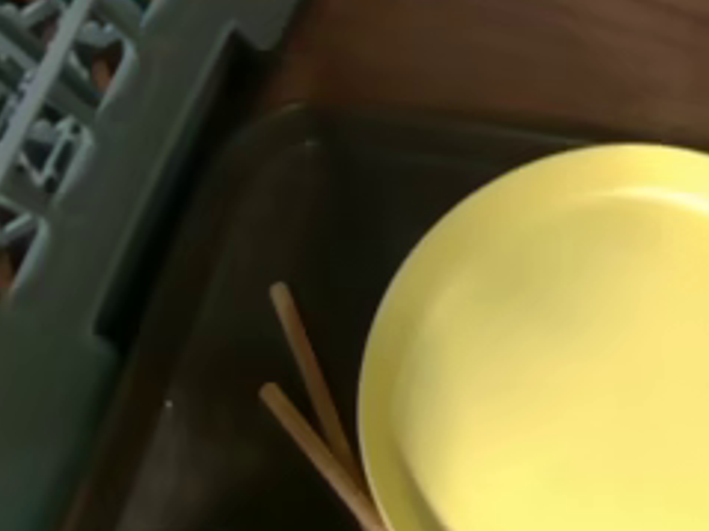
The spot at pixel (390, 99) sits 428 millimetres from the camera.
The vector from the spot at pixel (665, 123) to the spot at pixel (87, 19) has a length of 222 millimetres.
The range from the camera to the spot at pixel (256, 467) is 383 millimetres.
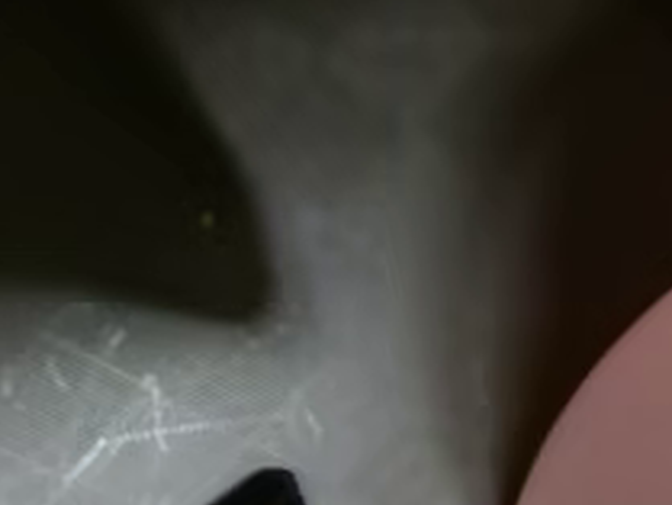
The spot at pixel (1, 484) sits 117 millimetres from the camera.
The vector from the spot at pixel (319, 82) to the spot at pixel (1, 484) has a length of 52 millimetres.
The range from the camera to the spot at pixel (217, 236) is 107 millimetres.
